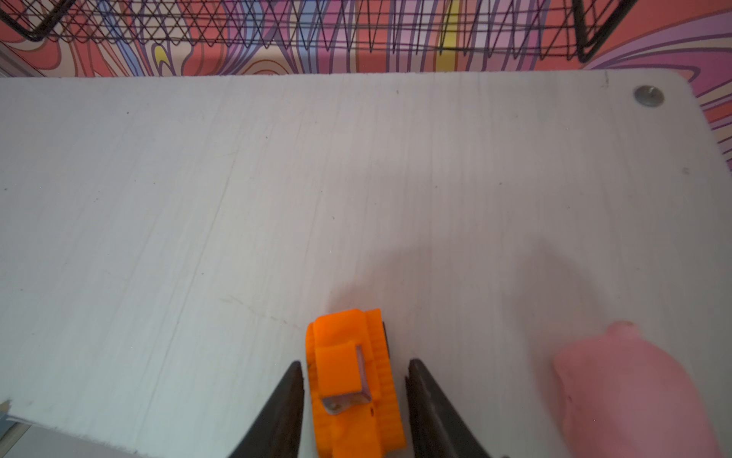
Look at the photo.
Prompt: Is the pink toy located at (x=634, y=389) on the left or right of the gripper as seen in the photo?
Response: right

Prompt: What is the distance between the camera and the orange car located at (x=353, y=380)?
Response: approximately 7.1 centimetres

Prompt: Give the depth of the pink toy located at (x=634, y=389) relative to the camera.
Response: approximately 6.9 centimetres

